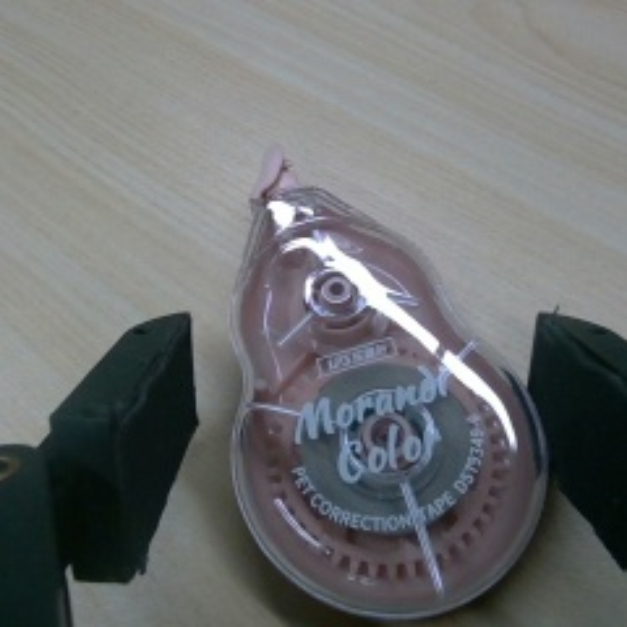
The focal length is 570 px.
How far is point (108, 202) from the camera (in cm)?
13.8
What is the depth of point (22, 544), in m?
0.05
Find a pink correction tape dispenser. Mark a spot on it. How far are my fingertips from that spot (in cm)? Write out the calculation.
Where the fingertips would meet: at (357, 346), depth ≈ 11.2 cm
Pink correction tape dispenser: at (393, 463), depth ≈ 7.7 cm
Ahead = object depth - fingertip depth = 7.7 - 11.2 = -3.5 cm
Right of the fingertips ≈ 0.2 cm
Down from the fingertips ≈ 1.4 cm
Total distance = sqrt(ahead^2 + right^2 + down^2) = sqrt((-3.5)^2 + 0.2^2 + 1.4^2) = 3.8 cm
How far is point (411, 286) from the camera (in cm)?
8.9
